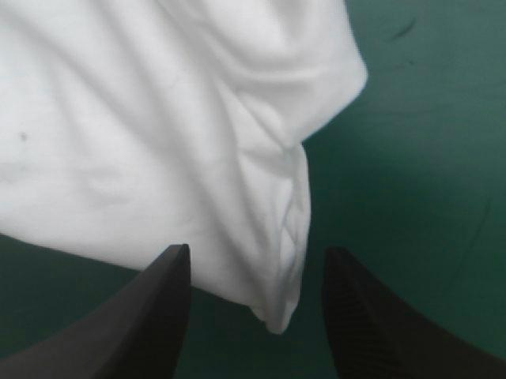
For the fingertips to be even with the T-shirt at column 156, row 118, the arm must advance 2.1 centimeters.
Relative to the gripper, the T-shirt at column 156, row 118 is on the left.
